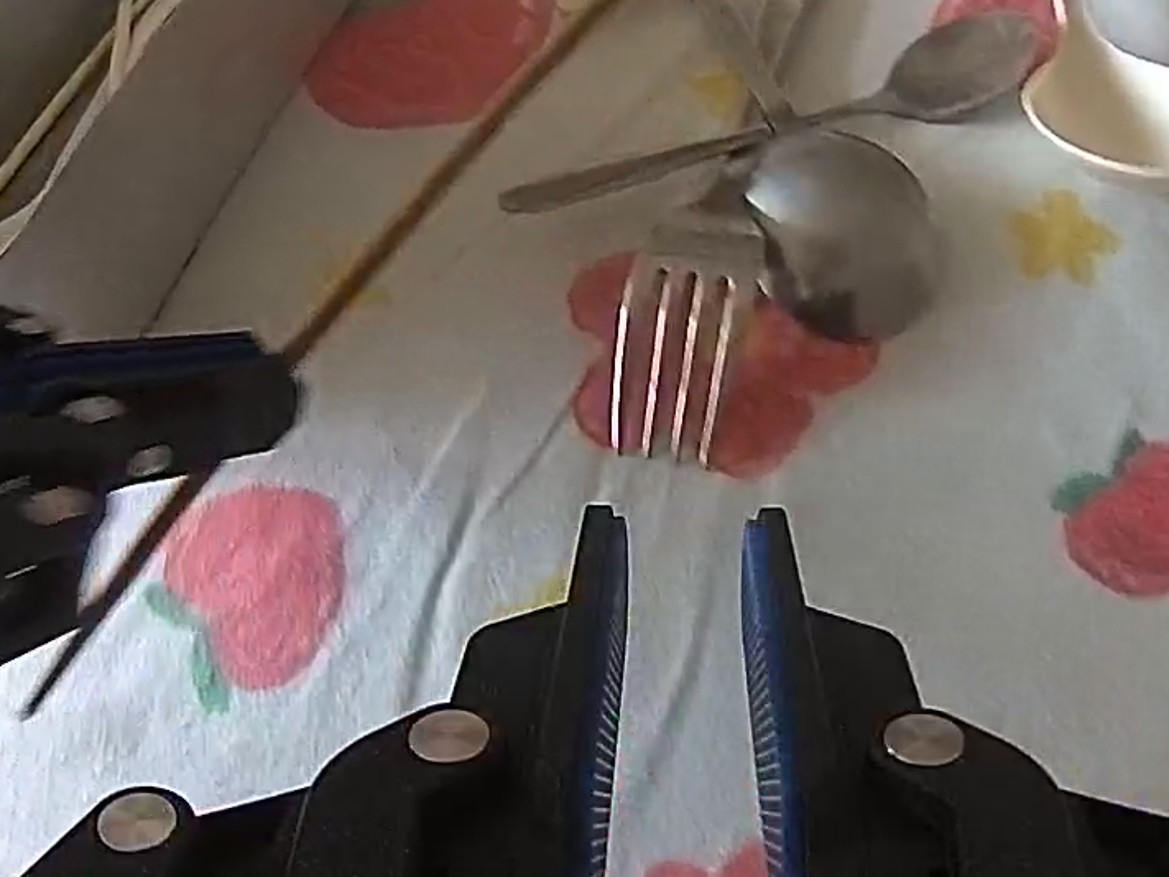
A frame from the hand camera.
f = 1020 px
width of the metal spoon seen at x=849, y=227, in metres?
0.038 m
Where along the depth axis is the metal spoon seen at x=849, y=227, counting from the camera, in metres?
0.219 m
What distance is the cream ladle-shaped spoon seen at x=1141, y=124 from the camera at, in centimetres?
23.7 cm
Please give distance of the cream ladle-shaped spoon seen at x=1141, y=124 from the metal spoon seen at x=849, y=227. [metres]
0.087 m
